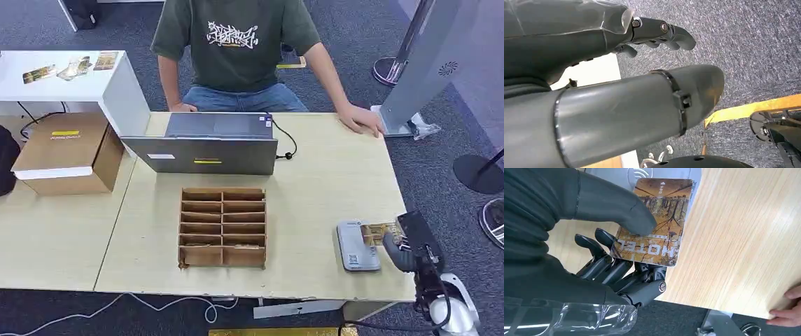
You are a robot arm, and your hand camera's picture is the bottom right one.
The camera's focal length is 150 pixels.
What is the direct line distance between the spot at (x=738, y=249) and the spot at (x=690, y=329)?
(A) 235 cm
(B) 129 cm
B
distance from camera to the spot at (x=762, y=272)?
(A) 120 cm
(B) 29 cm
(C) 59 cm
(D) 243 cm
B
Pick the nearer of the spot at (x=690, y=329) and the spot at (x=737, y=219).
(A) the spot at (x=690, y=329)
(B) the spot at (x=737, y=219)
B
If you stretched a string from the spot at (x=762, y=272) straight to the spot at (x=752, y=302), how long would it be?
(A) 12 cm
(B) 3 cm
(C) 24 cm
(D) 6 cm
D
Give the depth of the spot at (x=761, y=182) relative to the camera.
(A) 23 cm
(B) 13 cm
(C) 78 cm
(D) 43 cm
A
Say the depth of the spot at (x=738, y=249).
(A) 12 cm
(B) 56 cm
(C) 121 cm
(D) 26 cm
D
